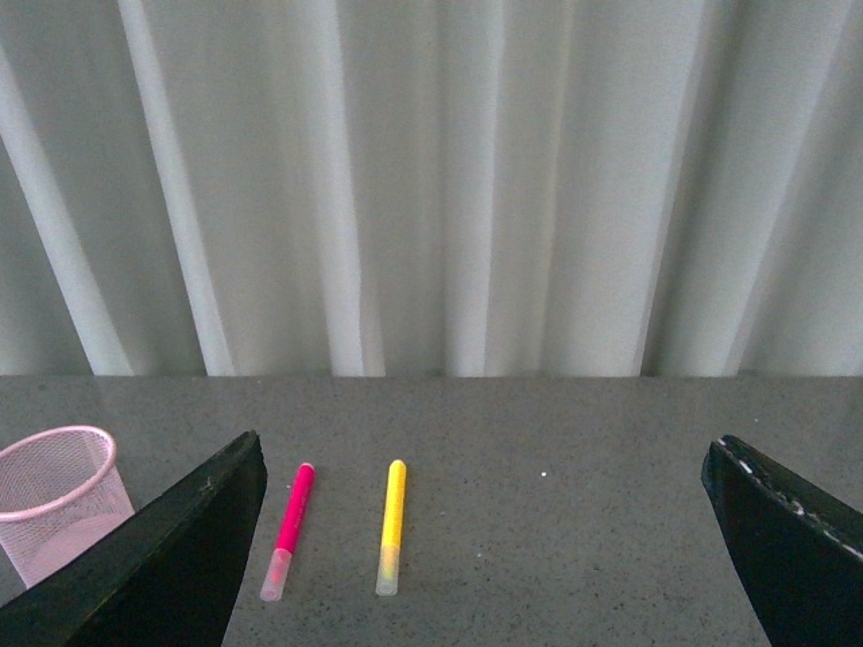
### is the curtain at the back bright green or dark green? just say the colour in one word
grey

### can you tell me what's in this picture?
a pink marker and a yellow marker lie on a dark grey surface with a pink mesh holder at the left, a pale grey curtain behind, and black gripper fingers at the edges.

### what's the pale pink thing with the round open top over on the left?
it looks like a mesh basket or cup-shaped holder.

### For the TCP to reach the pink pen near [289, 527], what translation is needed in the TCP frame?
left 125 mm, down 289 mm, forward 221 mm

